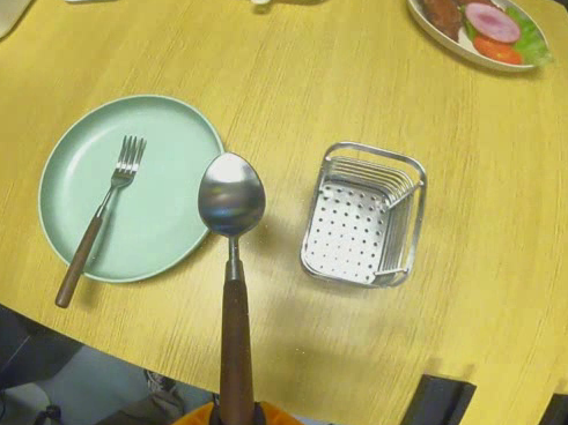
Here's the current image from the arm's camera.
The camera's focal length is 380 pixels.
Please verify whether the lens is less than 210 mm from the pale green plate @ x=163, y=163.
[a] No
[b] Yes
a
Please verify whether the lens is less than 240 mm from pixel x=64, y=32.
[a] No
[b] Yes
a
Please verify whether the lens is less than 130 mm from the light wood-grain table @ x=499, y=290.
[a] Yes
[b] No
b
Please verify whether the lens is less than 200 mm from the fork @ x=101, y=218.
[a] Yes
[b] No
b
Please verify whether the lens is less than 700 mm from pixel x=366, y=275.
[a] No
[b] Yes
b
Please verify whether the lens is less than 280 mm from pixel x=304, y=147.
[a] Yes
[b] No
b
